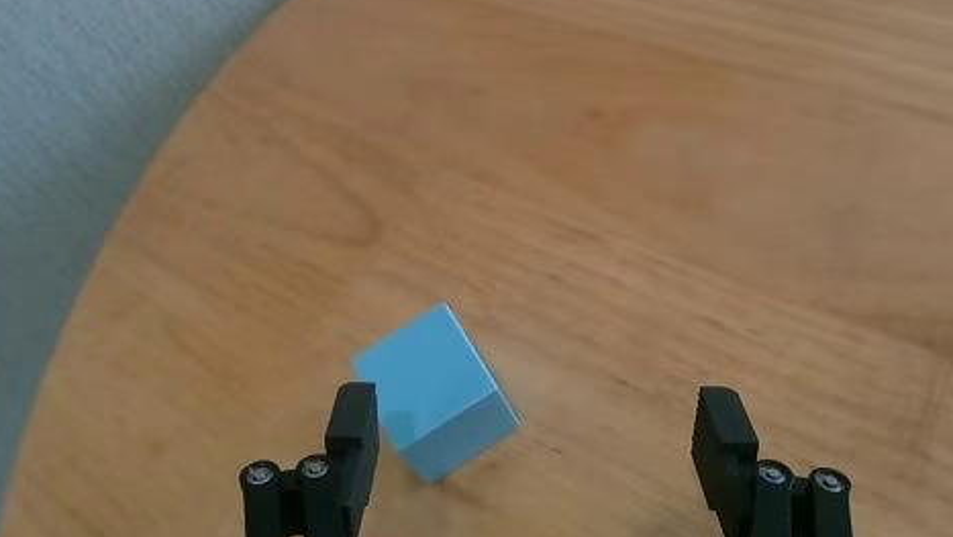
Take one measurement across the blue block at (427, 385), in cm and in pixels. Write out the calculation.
Real size ≈ 3.9 cm
Edge pixels: (395, 333), (472, 456)
Size in pixels = sqrt((472 - 395)^2 + (456 - 333)^2) = 145 px
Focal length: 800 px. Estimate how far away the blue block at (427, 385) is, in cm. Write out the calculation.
Distance = focal length * real size / size in pixels = 800 * 3.9 / 145 = 21.5 cm
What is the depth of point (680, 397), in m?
0.218
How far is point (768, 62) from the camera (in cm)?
27.3
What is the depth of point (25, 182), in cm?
36.6
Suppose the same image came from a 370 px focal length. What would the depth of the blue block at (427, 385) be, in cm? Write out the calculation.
Distance = focal length * real size / size in pixels = 370 * 3.9 / 145 = 10.0 cm
